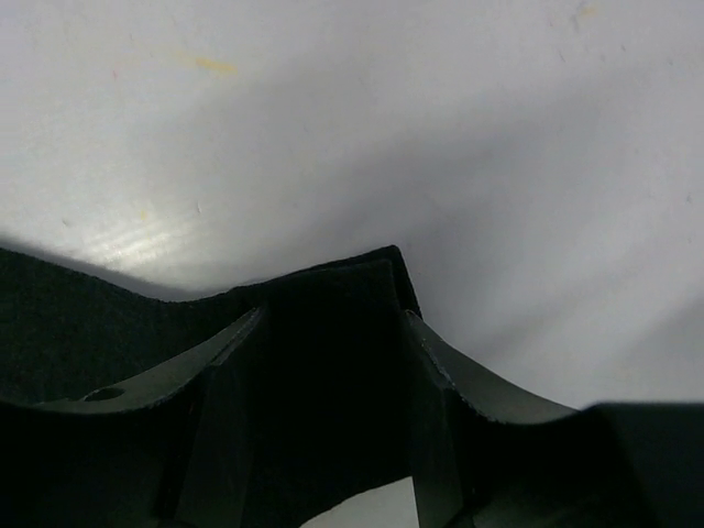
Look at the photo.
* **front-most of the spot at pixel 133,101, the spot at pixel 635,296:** spot at pixel 133,101
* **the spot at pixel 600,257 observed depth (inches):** 6.9
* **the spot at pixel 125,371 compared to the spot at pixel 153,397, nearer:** spot at pixel 153,397
